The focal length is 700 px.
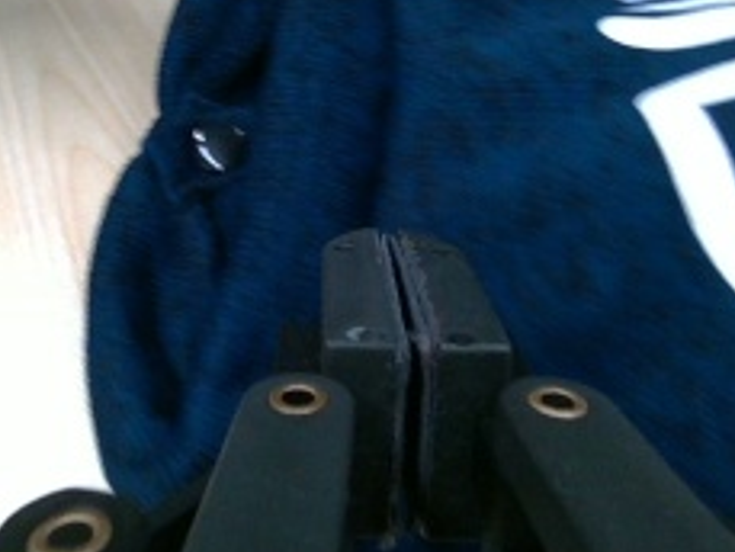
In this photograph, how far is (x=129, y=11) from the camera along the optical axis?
23.8 cm

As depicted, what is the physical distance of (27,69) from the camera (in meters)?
0.222

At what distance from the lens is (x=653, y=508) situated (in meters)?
0.058

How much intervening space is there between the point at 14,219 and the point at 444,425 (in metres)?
0.156

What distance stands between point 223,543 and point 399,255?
0.053m

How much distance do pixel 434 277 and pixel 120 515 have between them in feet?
0.154

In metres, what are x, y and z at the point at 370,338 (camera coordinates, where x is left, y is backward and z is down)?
(0.000, -0.078, 0.007)

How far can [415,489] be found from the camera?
0.084m

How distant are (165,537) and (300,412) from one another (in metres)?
0.016

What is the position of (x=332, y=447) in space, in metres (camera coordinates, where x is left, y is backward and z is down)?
(0.003, -0.064, 0.015)

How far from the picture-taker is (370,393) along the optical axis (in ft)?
0.255

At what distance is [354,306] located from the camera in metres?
0.085

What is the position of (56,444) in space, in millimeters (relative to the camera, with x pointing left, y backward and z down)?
(69, -153, 38)

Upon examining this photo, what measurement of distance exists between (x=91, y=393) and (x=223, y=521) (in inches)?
4.49

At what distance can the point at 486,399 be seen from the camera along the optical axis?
77 mm

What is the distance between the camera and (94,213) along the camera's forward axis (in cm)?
18.9

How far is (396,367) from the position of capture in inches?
3.02

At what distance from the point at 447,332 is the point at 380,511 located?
0.071 ft
